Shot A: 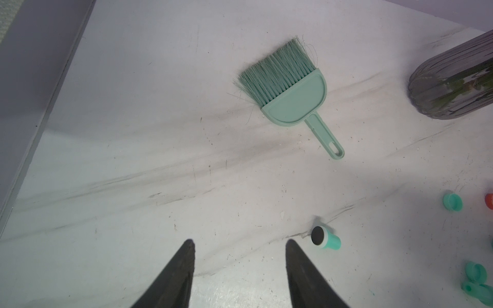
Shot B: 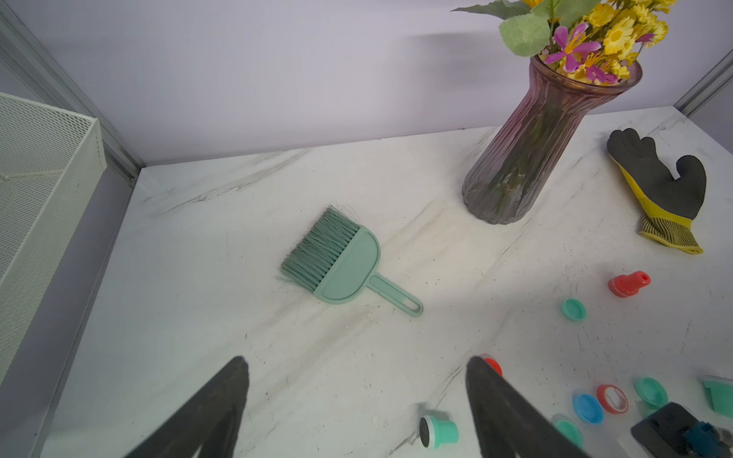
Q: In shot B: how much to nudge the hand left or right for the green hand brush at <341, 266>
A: 2.8 centimetres left
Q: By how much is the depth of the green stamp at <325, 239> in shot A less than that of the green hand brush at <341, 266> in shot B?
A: 13.5 centimetres
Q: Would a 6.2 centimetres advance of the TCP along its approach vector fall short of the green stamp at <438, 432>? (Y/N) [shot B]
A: Y
